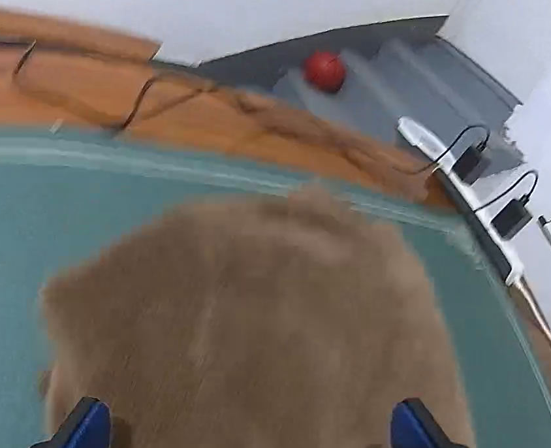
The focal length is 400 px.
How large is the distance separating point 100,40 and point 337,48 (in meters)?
1.177

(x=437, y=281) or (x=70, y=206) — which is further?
(x=437, y=281)

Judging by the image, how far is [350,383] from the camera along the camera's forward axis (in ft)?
0.624

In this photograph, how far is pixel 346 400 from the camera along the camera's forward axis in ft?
0.596

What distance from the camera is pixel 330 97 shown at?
74.88 inches

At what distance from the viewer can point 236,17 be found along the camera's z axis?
1.662 m

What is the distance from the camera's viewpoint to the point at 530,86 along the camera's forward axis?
4.719 ft

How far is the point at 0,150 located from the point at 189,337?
0.266m

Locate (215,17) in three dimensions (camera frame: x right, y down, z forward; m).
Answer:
(-0.251, -0.944, 1.637)

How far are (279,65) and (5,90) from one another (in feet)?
5.623

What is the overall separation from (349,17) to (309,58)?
30.4cm

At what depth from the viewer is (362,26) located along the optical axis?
72.70 inches

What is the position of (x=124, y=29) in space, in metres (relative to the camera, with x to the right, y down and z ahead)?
(-0.634, -0.885, 1.540)

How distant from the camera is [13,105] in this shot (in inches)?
13.67

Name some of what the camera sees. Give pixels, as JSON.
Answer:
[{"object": "brown fleece garment", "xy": [257, 371]}]

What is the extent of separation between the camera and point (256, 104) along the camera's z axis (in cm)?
56.0

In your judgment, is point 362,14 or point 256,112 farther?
point 362,14

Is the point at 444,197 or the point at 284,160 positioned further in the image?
the point at 444,197
